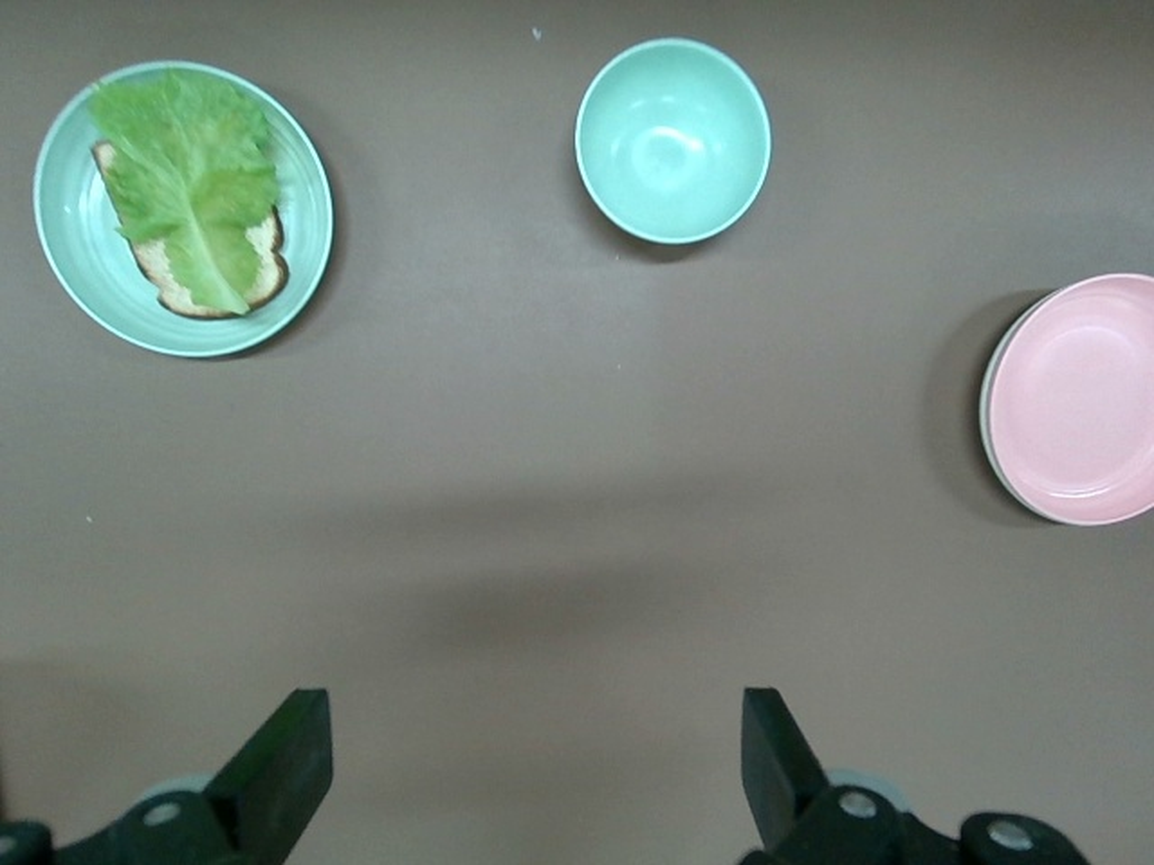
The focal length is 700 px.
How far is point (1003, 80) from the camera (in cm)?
53.5
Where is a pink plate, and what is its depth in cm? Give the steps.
Position in the image: (1068, 388)
Opposite edges: (1067, 287), (1067, 521)
Apparent size = 521 − 287 = 234 px
Actual size ≈ 18.8 cm
Depth = focal length × actual size / apparent size = 700 × 18.8 / 234 = 56.2 cm
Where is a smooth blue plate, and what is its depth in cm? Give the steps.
Position in the image: (675, 143)
Opposite edges: (673, 38), (673, 242)
Apparent size = 242 − 38 = 204 px
Actual size ≈ 13.6 cm
Depth = focal length × actual size / apparent size = 700 × 13.6 / 204 = 46.7 cm
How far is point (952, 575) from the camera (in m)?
0.580
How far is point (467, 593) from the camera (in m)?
0.552
